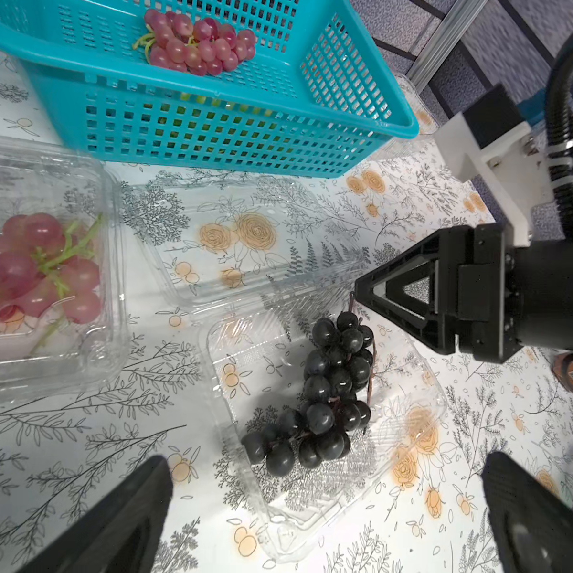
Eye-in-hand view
1. By how much should the gripper move forward to bring its tips level with the lid near (247, 249)?
around 21.8 cm
2. How far away from the fingertips is the dark grapes near (326, 392)?
around 14.1 cm
3. From the wrist camera view, is the lid near (247, 249) on the gripper's left side? (yes/no)
yes
